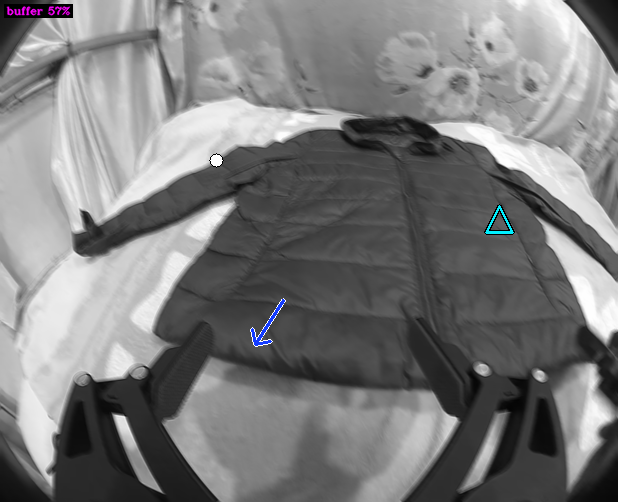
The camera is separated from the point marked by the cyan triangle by 269 millimeters.
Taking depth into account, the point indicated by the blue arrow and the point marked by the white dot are 433 millimeters apart.
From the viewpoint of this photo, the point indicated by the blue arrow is 167 millimeters away.
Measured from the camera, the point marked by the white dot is 466 millimeters away.
